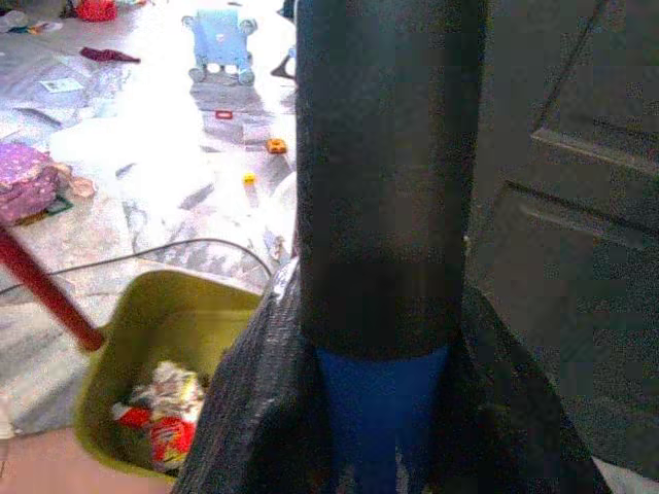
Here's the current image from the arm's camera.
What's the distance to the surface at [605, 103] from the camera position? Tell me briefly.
The surface at [605, 103] sits about 19.5 inches away.
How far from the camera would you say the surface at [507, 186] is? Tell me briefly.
The camera is 23.7 inches from the surface at [507, 186].
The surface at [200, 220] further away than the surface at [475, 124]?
Yep
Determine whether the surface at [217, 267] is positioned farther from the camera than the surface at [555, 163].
Yep
